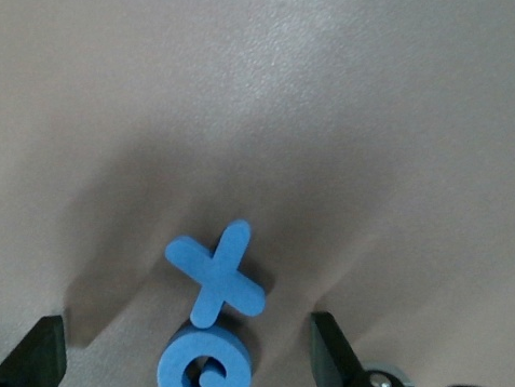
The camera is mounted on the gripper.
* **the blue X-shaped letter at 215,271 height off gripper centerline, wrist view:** Up 28 millimeters
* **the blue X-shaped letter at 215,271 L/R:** Right
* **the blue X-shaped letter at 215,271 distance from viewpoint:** 138 millimeters
